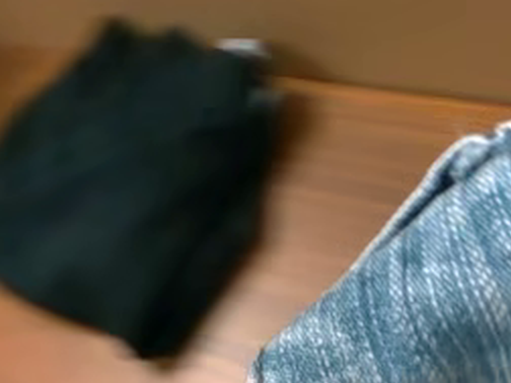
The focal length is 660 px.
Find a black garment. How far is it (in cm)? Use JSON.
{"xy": [106, 205], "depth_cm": 47.8}
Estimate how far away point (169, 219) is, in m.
0.449
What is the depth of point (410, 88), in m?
0.496
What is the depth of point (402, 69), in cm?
48.0
